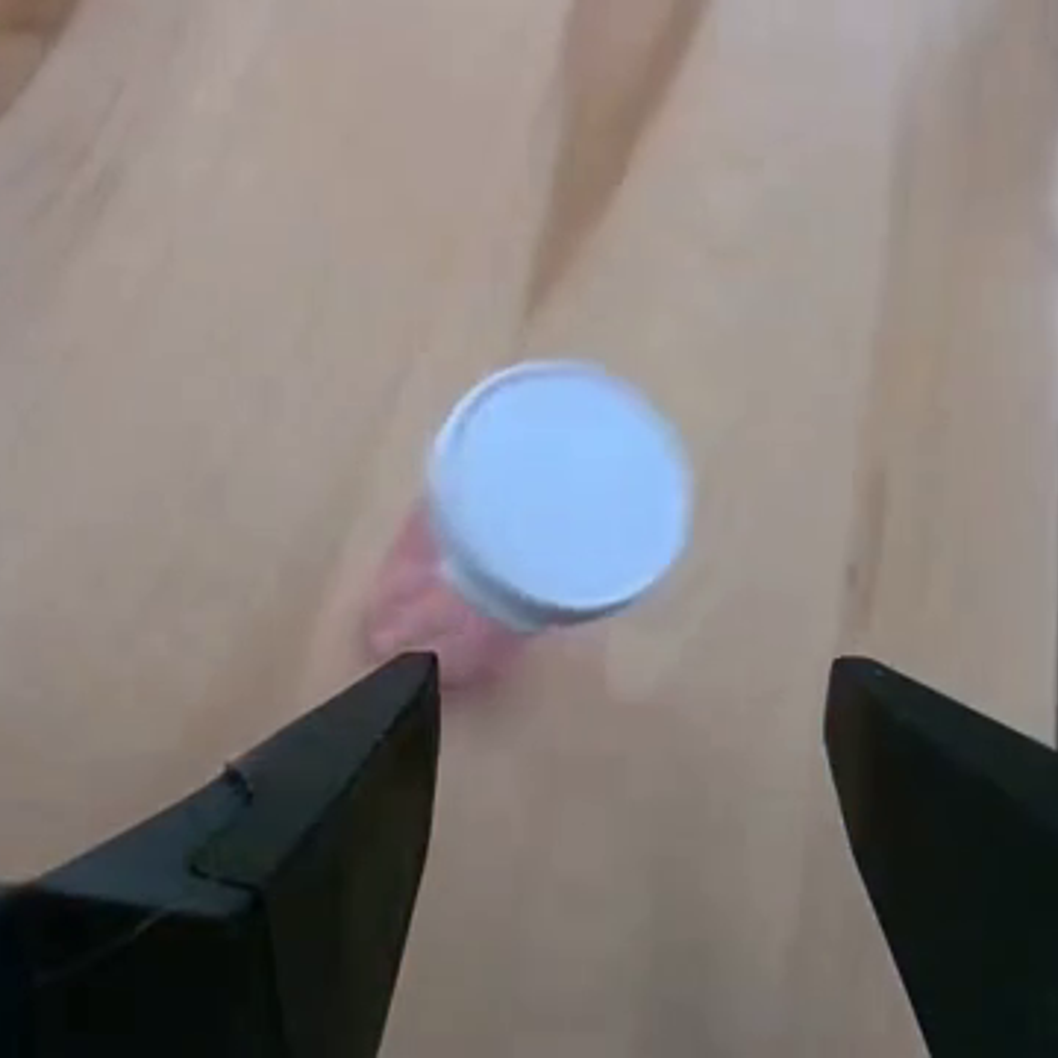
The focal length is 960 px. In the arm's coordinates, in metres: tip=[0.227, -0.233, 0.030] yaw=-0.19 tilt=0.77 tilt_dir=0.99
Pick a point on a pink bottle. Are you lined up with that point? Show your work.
Pink bottle: pixel (512, 559)
Spot straight below the gripper: (513, 758)
Gap right in the image ~ -0.024 m
Gap up in the image ~ 0.008 m
Image right, in the arm's axes = (cos(yaw), sin(yaw)) = (cos(-0.19), sin(-0.19)) = (0.982, -0.189)
Image up, in the arm's axes = (-sin(yaw), cos(yaw)) = (0.189, 0.982)
Move = gap right * image right + gap up * image up = -0.024 * (0.982, -0.189) + 0.008 * (0.189, 0.982) = (-0.022, 0.012) m
Goal = tip + move = (0.227, -0.233) + (-0.022, 0.012) = (0.205, -0.221) m
Distance to move = sqrt((-0.022)**2 + 0.012**2) = 0.025 m
Lined up (within 0.02 m)? 0.025 >= 0.02, so no
